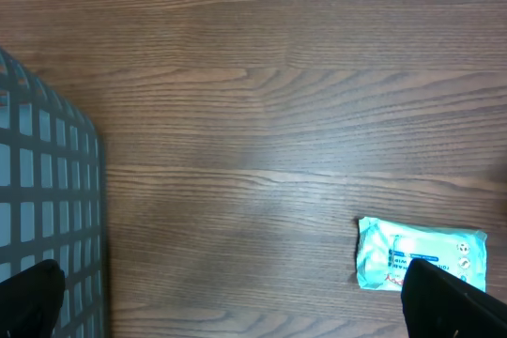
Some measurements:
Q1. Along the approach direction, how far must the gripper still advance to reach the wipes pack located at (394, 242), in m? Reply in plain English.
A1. For the fingertips to be even with the wipes pack located at (394, 242), the arm must advance 0.18 metres.

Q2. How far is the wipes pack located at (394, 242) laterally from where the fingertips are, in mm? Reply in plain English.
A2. To line the gripper up with the wipes pack located at (394, 242), it needs to move 177 millimetres right.

